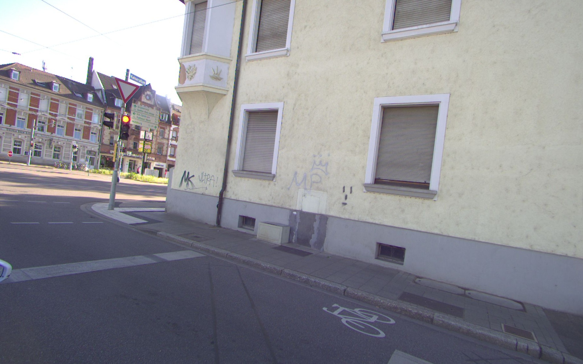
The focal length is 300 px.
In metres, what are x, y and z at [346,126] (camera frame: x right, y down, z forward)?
(1.28, -1.47, 7.14)

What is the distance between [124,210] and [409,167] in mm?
9131

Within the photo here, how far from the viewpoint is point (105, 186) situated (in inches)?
792

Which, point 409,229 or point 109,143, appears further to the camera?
point 109,143

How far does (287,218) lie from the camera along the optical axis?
782 centimetres

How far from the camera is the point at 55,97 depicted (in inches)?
1896

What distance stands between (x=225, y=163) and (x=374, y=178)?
4.56 meters

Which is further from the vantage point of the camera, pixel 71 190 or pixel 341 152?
pixel 71 190

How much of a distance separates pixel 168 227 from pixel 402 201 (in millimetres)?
6015

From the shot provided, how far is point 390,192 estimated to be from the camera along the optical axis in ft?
21.2

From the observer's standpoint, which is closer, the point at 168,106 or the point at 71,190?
the point at 71,190

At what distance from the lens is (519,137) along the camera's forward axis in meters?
5.44

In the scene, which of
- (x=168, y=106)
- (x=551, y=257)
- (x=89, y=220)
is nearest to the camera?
(x=551, y=257)

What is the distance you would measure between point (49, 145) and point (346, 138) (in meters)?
57.8

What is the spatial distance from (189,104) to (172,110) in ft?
214

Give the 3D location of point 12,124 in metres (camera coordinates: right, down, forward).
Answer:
(-41.29, -9.35, 44.17)

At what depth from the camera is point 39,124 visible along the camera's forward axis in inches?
1856

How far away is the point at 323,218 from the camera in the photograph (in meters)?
7.27

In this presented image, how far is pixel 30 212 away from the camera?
803cm

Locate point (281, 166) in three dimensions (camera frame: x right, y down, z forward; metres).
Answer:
(-0.31, -0.60, 8.06)

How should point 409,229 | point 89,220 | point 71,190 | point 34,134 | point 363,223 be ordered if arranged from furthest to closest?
point 34,134 > point 71,190 > point 89,220 > point 363,223 > point 409,229

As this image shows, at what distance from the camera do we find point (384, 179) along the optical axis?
22.3 ft

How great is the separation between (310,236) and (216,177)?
3.72m
